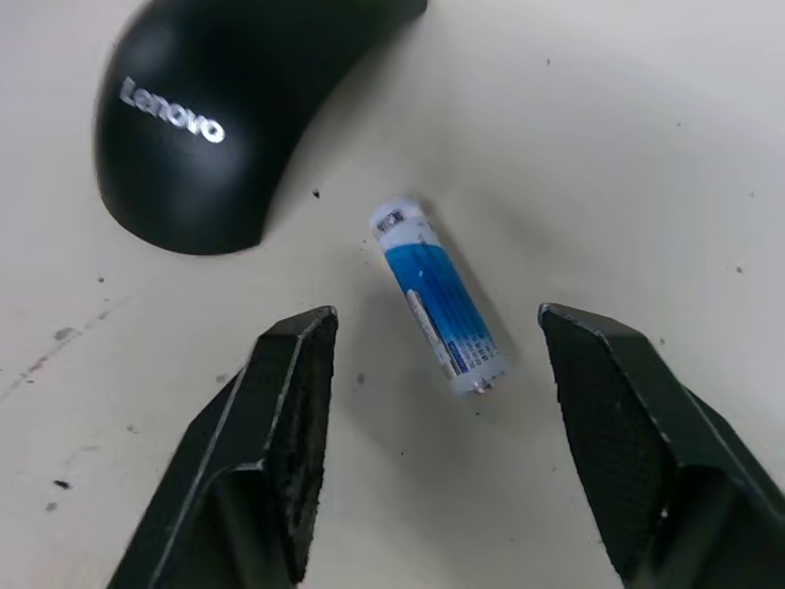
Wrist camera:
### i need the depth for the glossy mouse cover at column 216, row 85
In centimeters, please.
about 11.0 cm

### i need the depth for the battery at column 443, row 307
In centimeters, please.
about 11.1 cm

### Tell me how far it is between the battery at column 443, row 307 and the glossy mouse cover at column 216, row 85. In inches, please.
about 2.9 in

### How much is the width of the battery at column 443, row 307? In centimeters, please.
about 1.4 cm

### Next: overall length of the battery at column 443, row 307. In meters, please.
about 0.052 m

